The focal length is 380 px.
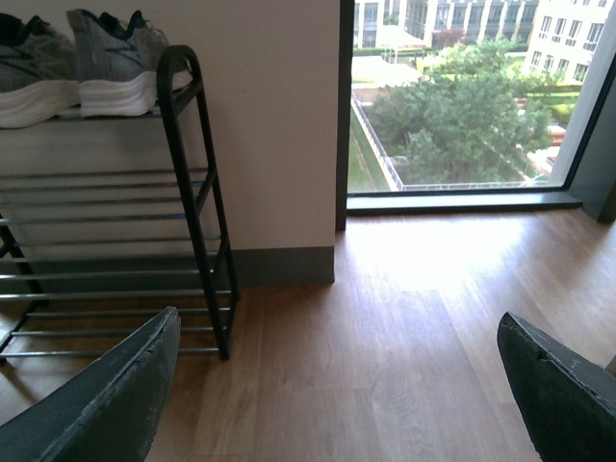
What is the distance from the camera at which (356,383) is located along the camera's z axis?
68.2 centimetres

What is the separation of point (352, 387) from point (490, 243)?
0.587 m

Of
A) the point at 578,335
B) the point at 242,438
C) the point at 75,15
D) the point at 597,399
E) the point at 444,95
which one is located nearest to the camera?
the point at 597,399

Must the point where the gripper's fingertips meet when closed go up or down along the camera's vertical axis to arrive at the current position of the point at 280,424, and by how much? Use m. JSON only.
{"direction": "down", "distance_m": 0.286}

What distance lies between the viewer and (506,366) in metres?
0.096

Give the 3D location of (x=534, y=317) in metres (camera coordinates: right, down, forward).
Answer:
(0.479, 0.172, 0.803)

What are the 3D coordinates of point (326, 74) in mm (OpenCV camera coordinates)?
(31, -270, 640)

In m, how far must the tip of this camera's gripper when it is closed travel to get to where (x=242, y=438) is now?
0.598

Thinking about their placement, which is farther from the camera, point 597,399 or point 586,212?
point 586,212

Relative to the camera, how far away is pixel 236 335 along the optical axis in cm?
77.1

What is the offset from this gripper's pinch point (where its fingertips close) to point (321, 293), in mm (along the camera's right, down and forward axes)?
(24, 108, 774)

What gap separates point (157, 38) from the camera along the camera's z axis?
1.651ft

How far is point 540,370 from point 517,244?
1061mm

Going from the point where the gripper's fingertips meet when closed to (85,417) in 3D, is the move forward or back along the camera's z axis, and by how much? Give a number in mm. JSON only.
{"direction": "back", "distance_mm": 37}

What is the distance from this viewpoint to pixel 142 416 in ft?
0.267

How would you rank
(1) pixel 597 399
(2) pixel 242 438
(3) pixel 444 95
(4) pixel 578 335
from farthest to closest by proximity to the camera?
1. (3) pixel 444 95
2. (4) pixel 578 335
3. (2) pixel 242 438
4. (1) pixel 597 399

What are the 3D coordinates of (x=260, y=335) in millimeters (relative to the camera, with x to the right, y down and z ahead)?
(-96, 201, 773)

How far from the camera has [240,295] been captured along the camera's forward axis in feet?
2.801

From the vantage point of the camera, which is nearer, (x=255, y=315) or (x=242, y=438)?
(x=242, y=438)

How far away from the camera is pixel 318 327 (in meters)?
0.791

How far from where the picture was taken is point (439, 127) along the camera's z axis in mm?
1069

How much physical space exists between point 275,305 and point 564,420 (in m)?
0.783

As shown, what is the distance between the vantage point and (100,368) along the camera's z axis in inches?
2.92

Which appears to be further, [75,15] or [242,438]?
[242,438]

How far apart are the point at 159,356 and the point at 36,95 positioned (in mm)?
521

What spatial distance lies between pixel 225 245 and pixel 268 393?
0.960ft

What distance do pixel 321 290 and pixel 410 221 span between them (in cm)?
38.3
